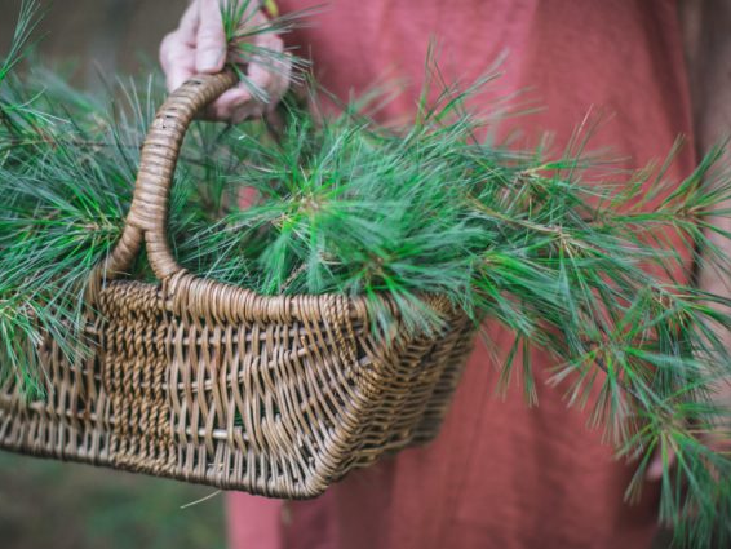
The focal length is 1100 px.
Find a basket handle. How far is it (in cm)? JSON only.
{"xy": [160, 177], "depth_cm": 84.8}
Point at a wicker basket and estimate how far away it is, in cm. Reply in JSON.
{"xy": [222, 364], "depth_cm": 84.4}
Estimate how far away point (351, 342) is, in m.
0.785
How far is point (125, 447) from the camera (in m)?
0.909
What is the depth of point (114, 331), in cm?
88.1
